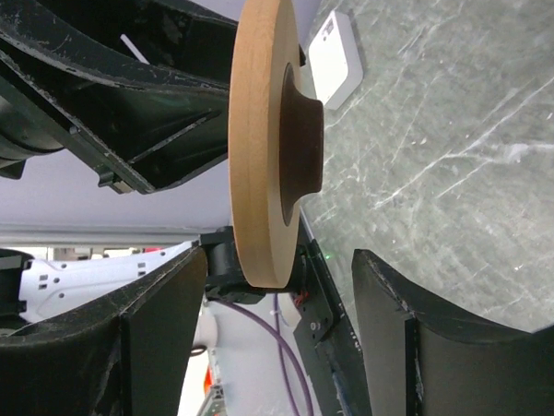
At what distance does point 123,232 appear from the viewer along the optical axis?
2.649ft

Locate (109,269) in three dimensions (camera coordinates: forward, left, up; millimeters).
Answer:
(462, 190, -70)

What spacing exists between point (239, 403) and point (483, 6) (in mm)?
750

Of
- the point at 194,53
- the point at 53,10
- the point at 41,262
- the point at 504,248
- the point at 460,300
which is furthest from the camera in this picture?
the point at 41,262

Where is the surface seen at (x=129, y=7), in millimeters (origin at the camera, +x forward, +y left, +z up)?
(196, 72, 98)

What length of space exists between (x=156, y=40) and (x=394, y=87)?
0.277m

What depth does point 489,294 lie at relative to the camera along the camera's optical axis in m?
0.296

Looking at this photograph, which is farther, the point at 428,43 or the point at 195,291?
the point at 428,43

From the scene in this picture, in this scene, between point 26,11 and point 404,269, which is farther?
point 404,269

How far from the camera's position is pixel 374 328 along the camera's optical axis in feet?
0.338

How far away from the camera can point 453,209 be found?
332 mm

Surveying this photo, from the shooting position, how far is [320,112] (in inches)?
6.01

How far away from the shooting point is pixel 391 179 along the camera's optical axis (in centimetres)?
40.6

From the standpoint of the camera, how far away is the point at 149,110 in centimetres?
17.3

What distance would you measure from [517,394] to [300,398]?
0.561 metres

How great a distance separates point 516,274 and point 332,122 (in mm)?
305

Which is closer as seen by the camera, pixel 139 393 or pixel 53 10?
pixel 139 393

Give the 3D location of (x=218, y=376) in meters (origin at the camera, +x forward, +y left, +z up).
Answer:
(0.910, 0.132, -0.381)

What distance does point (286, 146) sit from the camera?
0.144m

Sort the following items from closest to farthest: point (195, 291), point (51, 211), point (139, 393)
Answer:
point (139, 393), point (195, 291), point (51, 211)

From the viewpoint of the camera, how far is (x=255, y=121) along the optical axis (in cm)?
11.6

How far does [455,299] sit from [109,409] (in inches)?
12.29

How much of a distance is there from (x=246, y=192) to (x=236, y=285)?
1.179 feet
